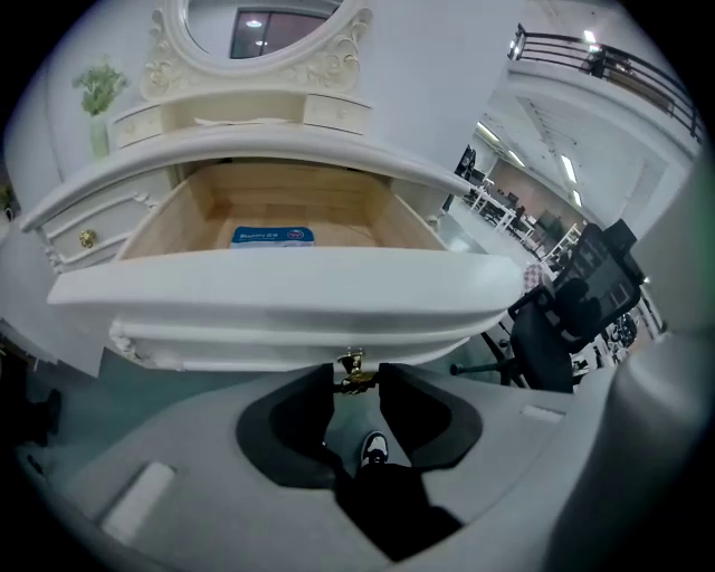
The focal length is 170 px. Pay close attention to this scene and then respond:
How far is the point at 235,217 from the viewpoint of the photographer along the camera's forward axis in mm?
255

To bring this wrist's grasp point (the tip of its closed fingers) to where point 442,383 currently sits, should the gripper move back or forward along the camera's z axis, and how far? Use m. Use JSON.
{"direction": "back", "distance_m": 0.051}

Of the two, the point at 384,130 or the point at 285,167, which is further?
the point at 384,130

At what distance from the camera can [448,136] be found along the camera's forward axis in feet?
1.771

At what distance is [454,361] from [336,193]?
3.693 ft

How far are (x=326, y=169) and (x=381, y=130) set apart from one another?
0.432 metres

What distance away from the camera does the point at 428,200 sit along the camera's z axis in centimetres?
29.3

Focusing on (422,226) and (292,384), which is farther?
(422,226)

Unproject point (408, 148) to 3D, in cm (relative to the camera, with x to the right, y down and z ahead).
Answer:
(20.8, -54.3, 56.1)

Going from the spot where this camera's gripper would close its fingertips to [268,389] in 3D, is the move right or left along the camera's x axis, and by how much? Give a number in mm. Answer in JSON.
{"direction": "left", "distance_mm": 43}

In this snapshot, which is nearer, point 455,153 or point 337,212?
point 337,212

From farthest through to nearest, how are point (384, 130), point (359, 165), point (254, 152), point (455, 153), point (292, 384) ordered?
1. point (455, 153)
2. point (384, 130)
3. point (359, 165)
4. point (254, 152)
5. point (292, 384)

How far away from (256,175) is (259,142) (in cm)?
12.2

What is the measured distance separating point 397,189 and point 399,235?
0.106 meters

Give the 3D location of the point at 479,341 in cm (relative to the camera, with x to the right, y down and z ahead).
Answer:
(91.9, 44.7, 105.8)

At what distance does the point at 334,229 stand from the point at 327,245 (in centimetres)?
4.5

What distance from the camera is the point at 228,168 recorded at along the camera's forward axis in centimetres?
21.7

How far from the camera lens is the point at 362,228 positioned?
0.306m

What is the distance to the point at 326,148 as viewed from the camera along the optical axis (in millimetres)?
175

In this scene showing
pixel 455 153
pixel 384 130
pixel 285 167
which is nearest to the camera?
pixel 285 167

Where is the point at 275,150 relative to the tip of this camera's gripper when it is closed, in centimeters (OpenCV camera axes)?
(-10.5, -21.1, 4.9)

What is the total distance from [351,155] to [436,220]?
0.778 ft

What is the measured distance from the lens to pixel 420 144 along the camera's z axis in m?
0.556

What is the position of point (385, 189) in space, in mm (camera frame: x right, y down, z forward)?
(51, -161, 269)

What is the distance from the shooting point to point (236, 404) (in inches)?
1.69

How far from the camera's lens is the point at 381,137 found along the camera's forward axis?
511 millimetres

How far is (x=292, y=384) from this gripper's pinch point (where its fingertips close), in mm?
60
